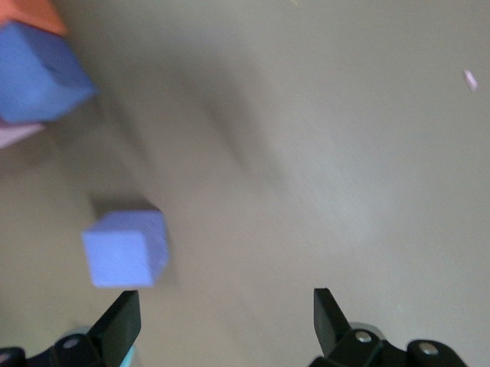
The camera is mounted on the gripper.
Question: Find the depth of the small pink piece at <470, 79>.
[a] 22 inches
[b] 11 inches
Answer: [b]

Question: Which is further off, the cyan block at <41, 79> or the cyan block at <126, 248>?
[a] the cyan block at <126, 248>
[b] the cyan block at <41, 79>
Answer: [a]

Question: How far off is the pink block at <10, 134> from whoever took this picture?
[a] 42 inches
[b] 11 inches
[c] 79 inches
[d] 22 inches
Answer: [b]

